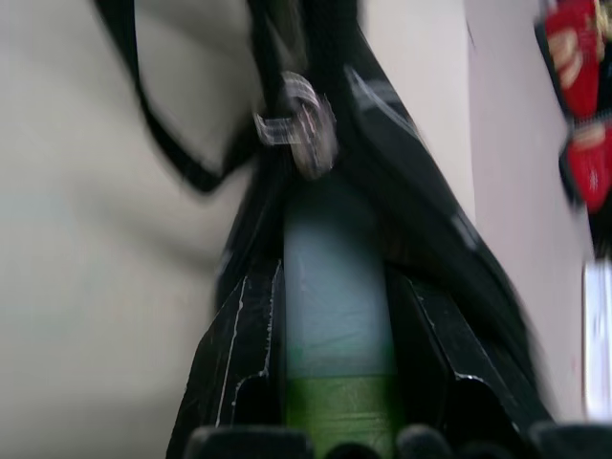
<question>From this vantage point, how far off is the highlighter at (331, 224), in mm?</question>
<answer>92 mm</answer>
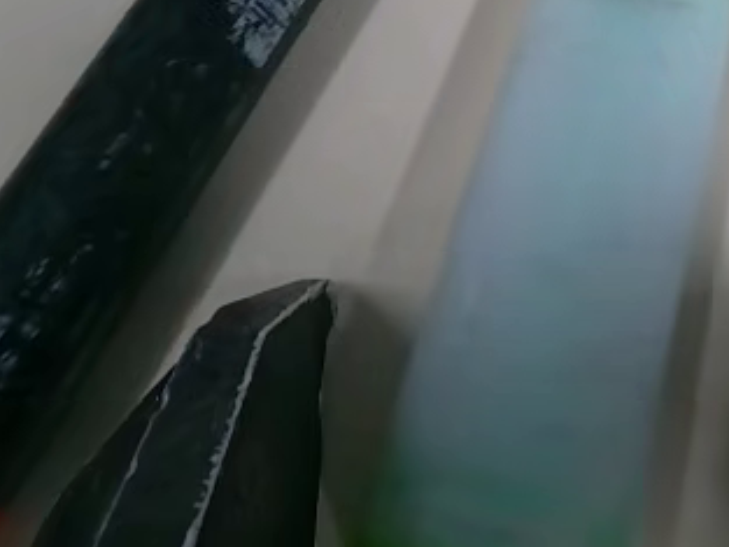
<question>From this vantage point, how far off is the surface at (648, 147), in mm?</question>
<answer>104 mm</answer>
